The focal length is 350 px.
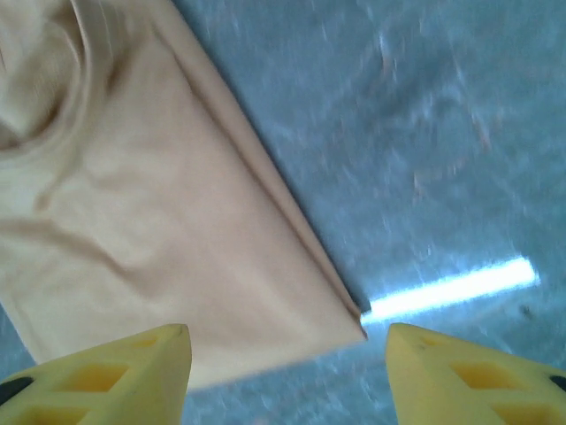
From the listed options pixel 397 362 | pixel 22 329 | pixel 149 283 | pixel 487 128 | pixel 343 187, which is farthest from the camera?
pixel 22 329

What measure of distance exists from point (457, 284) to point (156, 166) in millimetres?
157

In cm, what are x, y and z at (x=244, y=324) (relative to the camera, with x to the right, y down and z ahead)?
(-2.2, 5.9, 17.8)

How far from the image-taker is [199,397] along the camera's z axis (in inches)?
9.77

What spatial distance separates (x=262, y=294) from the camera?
0.171 metres

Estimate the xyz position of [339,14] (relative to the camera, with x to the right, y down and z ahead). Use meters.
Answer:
(0.021, -0.076, 0.135)

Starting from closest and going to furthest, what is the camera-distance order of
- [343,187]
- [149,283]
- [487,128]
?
[487,128]
[343,187]
[149,283]

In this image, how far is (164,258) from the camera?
7.54 inches

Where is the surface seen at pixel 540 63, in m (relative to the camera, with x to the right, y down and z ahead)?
(0.090, -0.051, 0.121)

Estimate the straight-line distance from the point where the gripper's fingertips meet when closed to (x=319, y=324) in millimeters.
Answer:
84

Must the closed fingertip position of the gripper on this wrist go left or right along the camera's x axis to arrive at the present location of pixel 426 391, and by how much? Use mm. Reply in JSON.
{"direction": "right", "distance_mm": 28}

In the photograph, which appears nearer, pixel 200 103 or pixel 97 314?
pixel 200 103

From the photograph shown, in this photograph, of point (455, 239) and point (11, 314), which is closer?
point (455, 239)

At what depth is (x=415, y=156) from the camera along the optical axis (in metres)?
0.145

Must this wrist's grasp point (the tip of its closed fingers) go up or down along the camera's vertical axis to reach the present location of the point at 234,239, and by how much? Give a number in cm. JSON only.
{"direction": "up", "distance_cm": 2.0}

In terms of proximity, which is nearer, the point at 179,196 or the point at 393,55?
the point at 393,55

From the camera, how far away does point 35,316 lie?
0.736ft

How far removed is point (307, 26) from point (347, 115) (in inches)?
1.55

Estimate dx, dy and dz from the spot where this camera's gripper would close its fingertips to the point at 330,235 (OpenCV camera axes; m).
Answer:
(0.021, -0.022, 0.077)

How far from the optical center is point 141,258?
0.638 ft

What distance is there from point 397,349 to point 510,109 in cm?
10.1

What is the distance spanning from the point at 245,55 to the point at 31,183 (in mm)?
152

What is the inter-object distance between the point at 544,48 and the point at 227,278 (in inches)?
6.39

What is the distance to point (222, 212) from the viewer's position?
0.173 meters

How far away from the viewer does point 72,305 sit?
0.213 m

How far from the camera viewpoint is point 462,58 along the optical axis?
0.418ft

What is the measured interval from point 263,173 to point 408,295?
0.302ft
